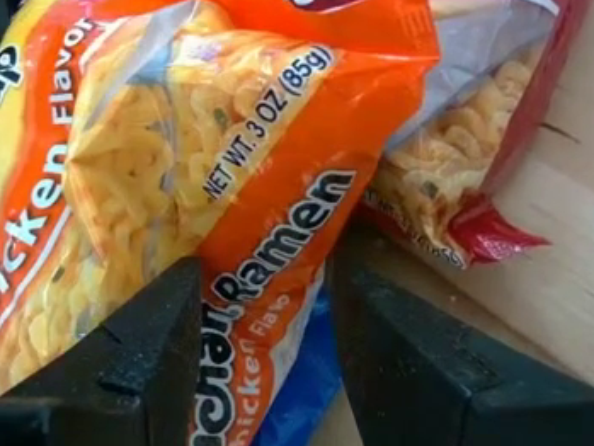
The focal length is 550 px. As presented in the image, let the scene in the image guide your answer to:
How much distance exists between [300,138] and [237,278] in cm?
3.1

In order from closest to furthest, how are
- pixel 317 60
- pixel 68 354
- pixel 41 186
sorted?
pixel 68 354
pixel 317 60
pixel 41 186

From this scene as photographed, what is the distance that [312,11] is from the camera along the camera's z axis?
119 millimetres

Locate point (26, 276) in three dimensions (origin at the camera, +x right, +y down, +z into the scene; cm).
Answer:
(-5.9, 1.2, 11.5)

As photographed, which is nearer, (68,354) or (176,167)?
(68,354)

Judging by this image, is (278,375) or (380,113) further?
(278,375)

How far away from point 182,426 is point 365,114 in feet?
0.188

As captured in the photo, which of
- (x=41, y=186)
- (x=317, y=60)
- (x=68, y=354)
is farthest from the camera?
(x=41, y=186)

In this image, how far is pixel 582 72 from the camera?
4.88 inches

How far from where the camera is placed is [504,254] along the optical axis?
4.28 inches

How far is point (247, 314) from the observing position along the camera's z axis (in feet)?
0.369

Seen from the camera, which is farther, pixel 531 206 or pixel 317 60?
pixel 531 206

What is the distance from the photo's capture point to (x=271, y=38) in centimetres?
10.1

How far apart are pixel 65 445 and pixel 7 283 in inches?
3.85

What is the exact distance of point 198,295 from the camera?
89 mm

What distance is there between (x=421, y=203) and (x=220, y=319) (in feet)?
0.148

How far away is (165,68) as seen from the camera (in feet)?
0.333

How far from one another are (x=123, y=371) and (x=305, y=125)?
0.169 ft

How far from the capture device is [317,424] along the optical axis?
0.138m

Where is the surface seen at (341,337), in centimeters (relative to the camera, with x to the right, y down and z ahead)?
(0.7, 2.0, 10.1)

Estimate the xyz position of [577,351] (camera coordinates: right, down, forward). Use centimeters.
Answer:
(5.3, 2.5, 11.5)

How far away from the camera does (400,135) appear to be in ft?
0.347

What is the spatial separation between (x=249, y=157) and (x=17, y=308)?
6.3cm
